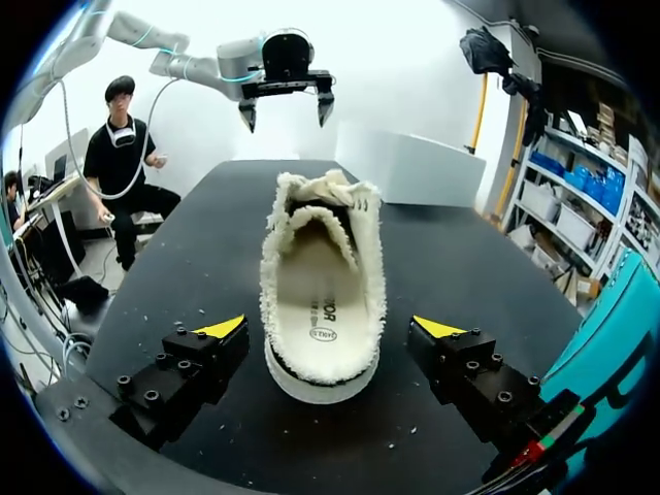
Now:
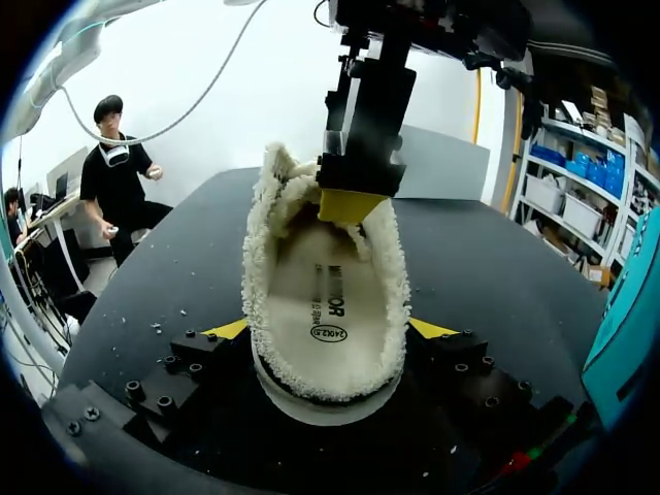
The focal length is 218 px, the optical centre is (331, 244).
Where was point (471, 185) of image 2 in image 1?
[464, 192]
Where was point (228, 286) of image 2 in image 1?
[241, 287]
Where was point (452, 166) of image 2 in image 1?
[446, 175]
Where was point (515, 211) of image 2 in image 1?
[509, 214]
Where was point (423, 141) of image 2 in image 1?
[420, 151]
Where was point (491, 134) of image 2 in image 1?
[492, 136]
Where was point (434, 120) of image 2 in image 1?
[436, 118]
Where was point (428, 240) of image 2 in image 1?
[414, 250]
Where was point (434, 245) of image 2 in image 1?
[419, 256]
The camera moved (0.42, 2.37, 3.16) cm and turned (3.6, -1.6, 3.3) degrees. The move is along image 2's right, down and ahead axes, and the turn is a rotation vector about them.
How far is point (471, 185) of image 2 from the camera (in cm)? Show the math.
Match in image 1: (464, 192)
Lens distortion: too large to triangulate
Depth ≈ 43.1 cm
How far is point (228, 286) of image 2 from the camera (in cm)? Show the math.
Match in image 1: (241, 287)
Lens distortion: too large to triangulate
Depth ≈ 15.7 cm
